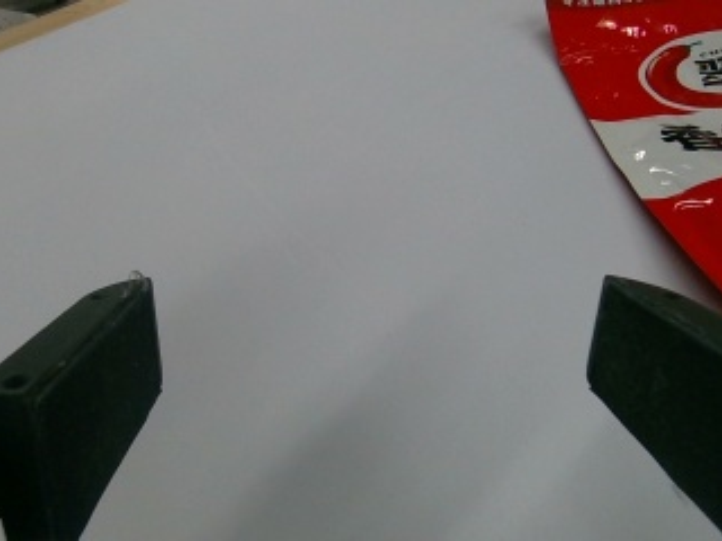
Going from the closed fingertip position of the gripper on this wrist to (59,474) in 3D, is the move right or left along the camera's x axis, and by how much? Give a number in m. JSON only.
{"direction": "left", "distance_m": 0.040}

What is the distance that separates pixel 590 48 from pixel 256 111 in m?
0.184

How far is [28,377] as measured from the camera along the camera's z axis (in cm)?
5.9

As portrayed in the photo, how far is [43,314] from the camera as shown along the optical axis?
18.3 cm

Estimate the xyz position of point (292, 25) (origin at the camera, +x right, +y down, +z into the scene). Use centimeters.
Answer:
(-4.5, -16.0, 31.6)

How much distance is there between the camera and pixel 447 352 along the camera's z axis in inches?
6.71

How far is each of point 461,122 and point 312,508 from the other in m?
0.189

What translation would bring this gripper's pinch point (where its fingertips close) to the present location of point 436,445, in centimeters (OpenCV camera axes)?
(2.3, 4.6, 3.7)

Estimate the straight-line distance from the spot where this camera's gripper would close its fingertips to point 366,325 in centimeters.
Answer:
6.5

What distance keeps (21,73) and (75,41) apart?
0.043 m

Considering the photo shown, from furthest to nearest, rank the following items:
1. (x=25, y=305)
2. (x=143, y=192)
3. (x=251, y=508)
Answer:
(x=143, y=192), (x=25, y=305), (x=251, y=508)

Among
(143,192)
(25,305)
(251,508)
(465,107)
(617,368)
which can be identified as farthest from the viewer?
(465,107)

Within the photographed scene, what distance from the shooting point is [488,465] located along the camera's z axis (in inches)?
5.80

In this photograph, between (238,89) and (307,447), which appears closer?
(307,447)

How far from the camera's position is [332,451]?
0.494 ft

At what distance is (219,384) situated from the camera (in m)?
0.164

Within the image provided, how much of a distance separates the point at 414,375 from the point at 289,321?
49 mm

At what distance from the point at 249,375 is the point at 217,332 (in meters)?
0.022

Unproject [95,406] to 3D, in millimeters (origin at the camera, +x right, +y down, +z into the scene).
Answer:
(-39, 20, 70)

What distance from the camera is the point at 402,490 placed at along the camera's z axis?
14.3 cm

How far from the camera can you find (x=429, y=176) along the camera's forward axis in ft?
0.736

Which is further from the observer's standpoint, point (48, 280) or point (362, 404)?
point (48, 280)

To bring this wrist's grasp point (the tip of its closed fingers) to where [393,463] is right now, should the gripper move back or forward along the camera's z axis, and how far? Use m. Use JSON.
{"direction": "forward", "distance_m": 0.034}

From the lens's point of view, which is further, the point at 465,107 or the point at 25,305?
the point at 465,107

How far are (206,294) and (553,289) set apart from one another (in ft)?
0.429

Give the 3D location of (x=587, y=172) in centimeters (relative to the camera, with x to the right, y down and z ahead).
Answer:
(9.9, -4.3, 22.3)

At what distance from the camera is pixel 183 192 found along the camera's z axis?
22.3cm
